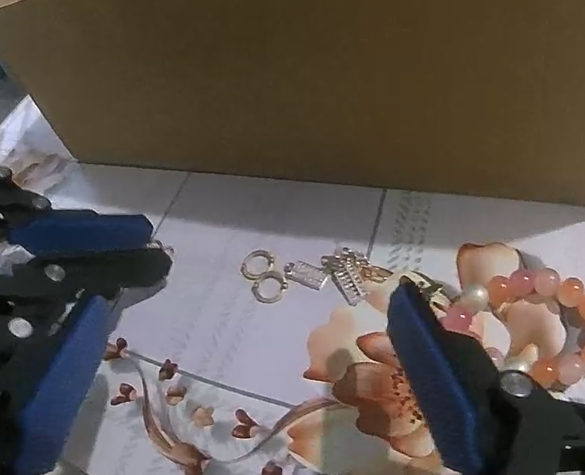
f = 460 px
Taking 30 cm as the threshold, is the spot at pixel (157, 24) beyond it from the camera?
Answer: no
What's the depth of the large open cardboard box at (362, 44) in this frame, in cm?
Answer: 13.2 cm
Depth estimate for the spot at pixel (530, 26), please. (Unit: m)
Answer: 0.107 m
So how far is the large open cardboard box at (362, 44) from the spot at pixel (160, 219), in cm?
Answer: 12.9 cm
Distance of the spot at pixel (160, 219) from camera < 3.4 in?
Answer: no
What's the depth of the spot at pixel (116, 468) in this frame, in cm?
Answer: 14.3 cm
